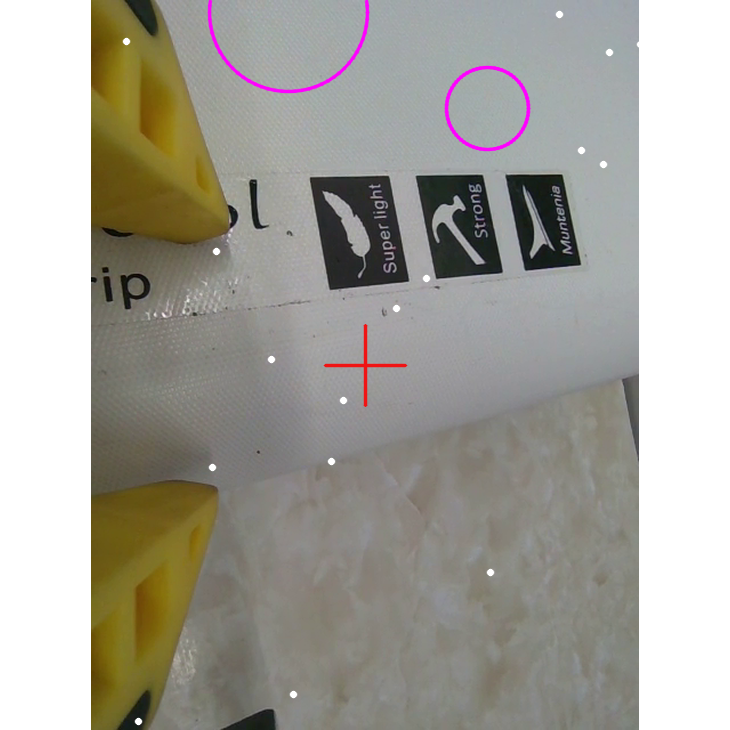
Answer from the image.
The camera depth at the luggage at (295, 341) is 11.5 cm.
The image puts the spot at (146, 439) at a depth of 10.4 cm.
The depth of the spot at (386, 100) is 13.2 cm.
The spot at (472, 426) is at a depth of 37.3 cm.
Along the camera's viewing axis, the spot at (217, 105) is 11.4 cm out.
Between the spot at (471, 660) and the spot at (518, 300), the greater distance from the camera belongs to the spot at (471, 660).
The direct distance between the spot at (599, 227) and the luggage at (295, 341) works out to 12.3 cm.
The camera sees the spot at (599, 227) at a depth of 16.4 cm.
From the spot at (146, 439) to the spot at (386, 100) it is 11.5 cm.
